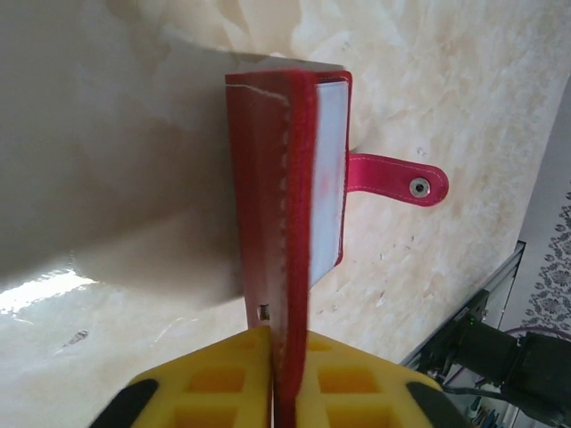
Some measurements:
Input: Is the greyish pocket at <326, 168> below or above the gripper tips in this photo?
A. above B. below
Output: A
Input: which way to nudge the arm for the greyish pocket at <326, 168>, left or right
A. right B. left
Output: A
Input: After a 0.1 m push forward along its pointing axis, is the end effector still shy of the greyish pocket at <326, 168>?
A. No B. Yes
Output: A
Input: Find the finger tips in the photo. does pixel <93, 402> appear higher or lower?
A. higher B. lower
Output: B
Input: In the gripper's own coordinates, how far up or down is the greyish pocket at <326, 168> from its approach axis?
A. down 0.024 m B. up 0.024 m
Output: B
